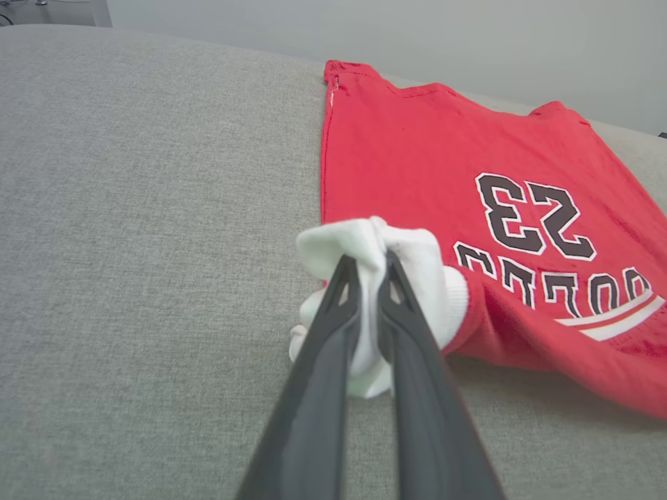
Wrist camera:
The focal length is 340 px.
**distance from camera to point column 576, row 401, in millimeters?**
179 millimeters

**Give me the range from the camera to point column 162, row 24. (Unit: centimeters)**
57.8 centimeters

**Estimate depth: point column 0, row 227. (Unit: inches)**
7.2 inches

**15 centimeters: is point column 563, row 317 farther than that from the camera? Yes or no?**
yes

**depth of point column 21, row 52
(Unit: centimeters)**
30.1 centimeters

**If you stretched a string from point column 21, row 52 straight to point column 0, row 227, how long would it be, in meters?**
0.230 meters

